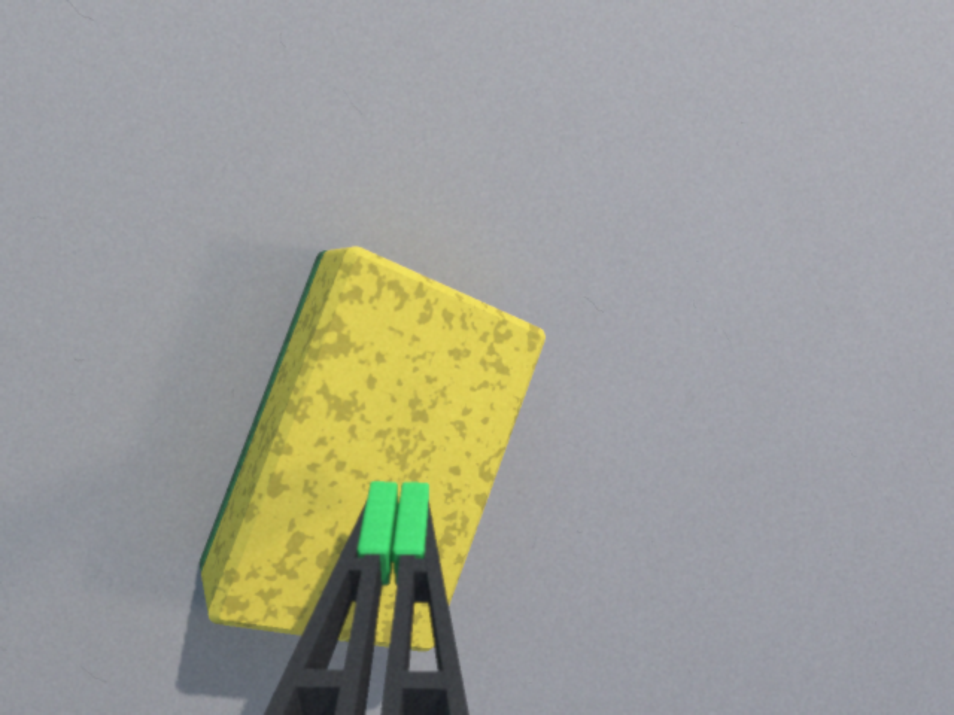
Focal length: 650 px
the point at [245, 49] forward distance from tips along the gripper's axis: 0.07m.
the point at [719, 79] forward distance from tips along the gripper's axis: 0.14m.
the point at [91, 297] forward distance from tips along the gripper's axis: 0.03m.
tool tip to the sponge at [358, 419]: 0.02m.
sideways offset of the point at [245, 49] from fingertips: Left by 0.04m.
